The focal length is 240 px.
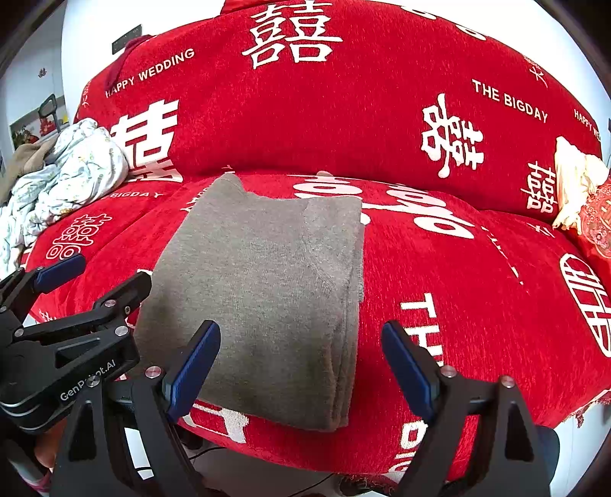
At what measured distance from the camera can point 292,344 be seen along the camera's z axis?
0.151 m

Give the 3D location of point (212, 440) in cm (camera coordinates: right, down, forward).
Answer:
(-9.8, 20.4, 19.5)

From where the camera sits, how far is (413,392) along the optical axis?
0.237 ft

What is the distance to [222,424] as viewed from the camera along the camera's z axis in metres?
0.179

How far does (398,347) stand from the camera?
0.092 metres

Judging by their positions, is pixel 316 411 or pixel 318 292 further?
pixel 318 292

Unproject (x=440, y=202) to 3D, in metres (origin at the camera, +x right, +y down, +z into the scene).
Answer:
(0.320, -0.132, 0.451)

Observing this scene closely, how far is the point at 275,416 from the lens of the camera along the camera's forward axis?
0.137m

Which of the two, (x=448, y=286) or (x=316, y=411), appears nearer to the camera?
(x=316, y=411)

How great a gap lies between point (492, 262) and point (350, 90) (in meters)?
0.454

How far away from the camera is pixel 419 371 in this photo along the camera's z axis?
0.238 ft

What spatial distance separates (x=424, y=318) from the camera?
8.30 inches

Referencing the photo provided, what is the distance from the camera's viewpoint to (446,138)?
0.415 metres

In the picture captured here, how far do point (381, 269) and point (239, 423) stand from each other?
225 millimetres

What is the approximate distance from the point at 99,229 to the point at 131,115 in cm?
46.6

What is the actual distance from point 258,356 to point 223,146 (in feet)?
1.751

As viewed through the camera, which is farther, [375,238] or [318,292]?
[375,238]

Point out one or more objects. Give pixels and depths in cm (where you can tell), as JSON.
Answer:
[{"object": "crumpled pale floral cloth", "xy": [65, 172]}, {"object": "grey knit garment", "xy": [264, 291], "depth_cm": 17.7}]
